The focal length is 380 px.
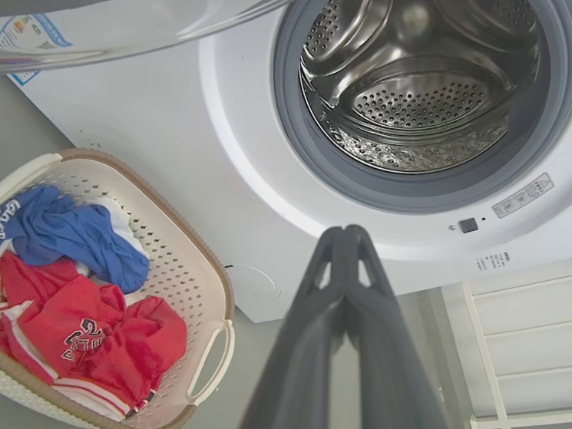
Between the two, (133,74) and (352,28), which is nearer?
(133,74)

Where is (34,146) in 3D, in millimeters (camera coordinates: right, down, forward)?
(-332, -91, 565)

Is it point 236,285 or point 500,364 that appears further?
point 500,364

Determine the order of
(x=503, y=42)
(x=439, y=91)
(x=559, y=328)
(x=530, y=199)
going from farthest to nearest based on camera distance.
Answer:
(x=559, y=328) > (x=439, y=91) > (x=503, y=42) > (x=530, y=199)

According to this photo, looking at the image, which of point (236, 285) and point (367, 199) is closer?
point (367, 199)

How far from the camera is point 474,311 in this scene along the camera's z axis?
1976 millimetres

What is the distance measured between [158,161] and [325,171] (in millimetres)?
229

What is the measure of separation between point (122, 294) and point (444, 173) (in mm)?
453

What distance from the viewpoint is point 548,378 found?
1.700 meters

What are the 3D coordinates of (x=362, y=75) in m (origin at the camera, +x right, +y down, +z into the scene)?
(0.164, -0.302, 0.799)

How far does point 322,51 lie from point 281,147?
38.3 centimetres

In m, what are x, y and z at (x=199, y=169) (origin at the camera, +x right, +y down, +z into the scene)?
(-0.116, -0.062, 0.546)

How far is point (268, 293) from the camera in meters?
0.697

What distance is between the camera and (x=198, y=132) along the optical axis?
0.507m

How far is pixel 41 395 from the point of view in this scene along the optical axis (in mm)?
362

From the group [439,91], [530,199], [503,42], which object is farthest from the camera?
[439,91]

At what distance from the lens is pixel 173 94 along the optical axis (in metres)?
0.482

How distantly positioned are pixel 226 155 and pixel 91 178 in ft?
0.517

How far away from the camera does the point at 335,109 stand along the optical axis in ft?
2.833

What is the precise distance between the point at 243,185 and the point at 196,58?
0.174 metres

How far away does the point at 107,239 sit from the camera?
497 mm

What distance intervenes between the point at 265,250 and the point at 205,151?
0.186m

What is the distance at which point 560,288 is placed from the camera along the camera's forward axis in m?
1.688
